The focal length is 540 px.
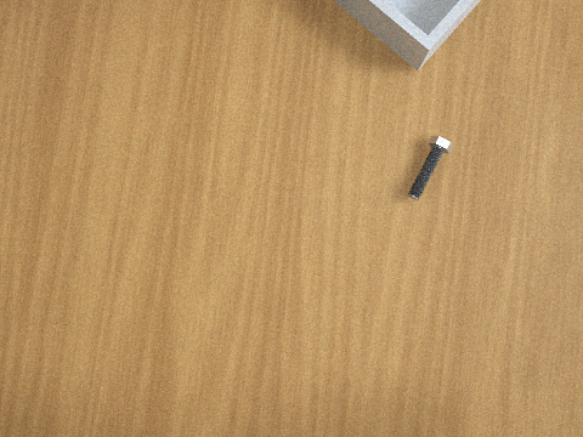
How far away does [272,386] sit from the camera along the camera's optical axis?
165 mm

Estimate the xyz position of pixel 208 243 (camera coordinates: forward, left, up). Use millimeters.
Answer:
(169, 26, -8)

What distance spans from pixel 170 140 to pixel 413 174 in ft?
0.253

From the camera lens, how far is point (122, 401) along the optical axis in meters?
0.167

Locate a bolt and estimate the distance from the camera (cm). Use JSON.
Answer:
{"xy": [430, 165], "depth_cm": 16.3}

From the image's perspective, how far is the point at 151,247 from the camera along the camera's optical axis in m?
0.170

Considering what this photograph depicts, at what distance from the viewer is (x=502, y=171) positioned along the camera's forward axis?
167 millimetres

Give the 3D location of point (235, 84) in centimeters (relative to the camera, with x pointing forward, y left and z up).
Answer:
(17.2, 1.8, 4.3)

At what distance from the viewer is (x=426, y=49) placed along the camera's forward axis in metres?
0.153

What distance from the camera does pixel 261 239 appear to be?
16.9cm

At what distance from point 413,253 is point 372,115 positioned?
4.5 centimetres

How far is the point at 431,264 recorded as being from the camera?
0.166 m

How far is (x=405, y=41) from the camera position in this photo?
0.524 feet

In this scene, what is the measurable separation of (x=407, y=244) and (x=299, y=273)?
34 mm
